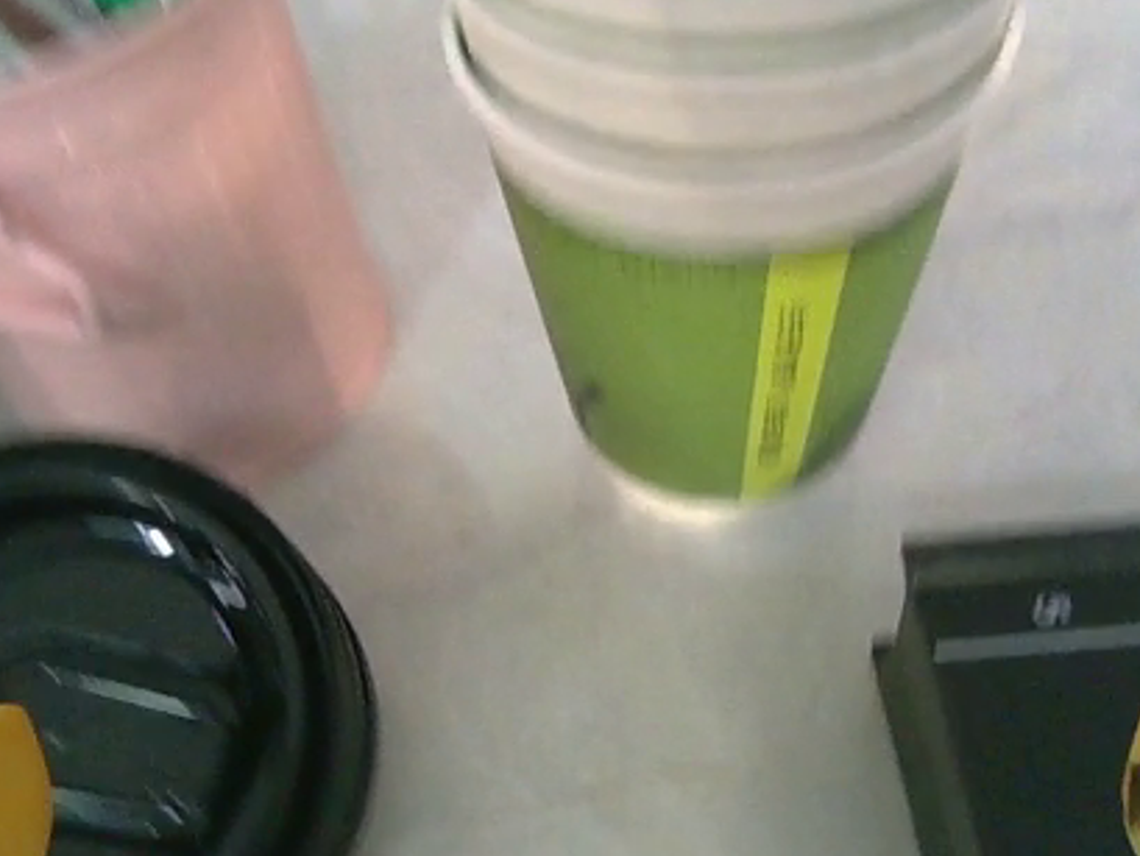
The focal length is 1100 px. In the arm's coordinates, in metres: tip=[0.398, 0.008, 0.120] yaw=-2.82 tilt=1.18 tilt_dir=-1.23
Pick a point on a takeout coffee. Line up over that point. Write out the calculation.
Takeout coffee: pixel (734, 330)
Spot straight below the gripper: below the picture
Gap right in the picture ≈ 0.022 m
Gap up in the picture ≈ 0.083 m
Picture right, in the arm's axes = (cos(yaw), sin(yaw)) = (cos(-2.82), sin(-2.82)) = (-0.949, -0.316)
Picture up, in the arm's axes = (-sin(yaw), cos(yaw)) = (0.316, -0.949)
Move = gap right · picture right + gap up · picture up = 0.022 · (-0.949, -0.316) + 0.083 · (0.316, -0.949) = (0.005, -0.086) m
Goal = tip + move = (0.398, 0.008) + (0.005, -0.086) = (0.403, -0.078) m
Length of the move = √(0.005² + (-0.086)²) = 0.086 m
Lined up before the move (within 0.02 m)? 0.086 ≥ 0.02, so no
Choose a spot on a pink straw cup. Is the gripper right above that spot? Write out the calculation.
Pink straw cup: pixel (107, 204)
Spot straight below the gripper: below the picture
Gap right in the picture ≈ -0.082 m
Gap up in the picture ≈ 0.105 m
Picture right, in the arm's axes = (cos(yaw), sin(yaw)) = (cos(-2.82), sin(-2.82)) = (-0.949, -0.316)
Picture up, in the arm's axes = (-sin(yaw), cos(yaw)) = (0.316, -0.949)
Move = gap right · picture right + gap up · picture up = -0.082 · (-0.949, -0.316) + 0.105 · (0.316, -0.949) = (0.111, -0.074) m
Goal = tip + move = (0.398, 0.008) + (0.111, -0.074) = (0.509, -0.066) m
Length of the move = √(0.111² + (-0.074)²) = 0.133 m
Lined up (within 0.02 m)? 0.133 ≥ 0.02, so no
